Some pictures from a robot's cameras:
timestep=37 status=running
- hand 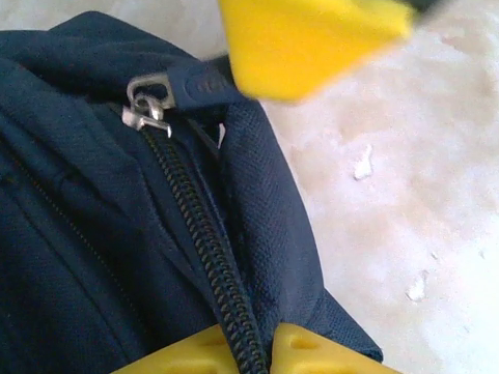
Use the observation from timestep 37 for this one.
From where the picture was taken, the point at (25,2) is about 0.23 m away.
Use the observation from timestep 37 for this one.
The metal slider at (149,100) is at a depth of 0.10 m.
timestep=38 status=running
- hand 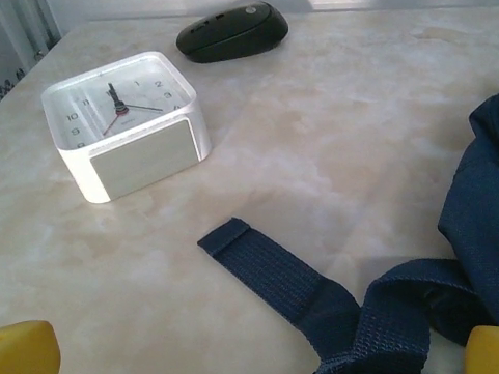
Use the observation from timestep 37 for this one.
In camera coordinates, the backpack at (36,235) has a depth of 0.11 m.
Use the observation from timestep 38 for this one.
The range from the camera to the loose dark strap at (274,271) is 0.19 m.
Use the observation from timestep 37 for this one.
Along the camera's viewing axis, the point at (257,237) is 0.09 m out.
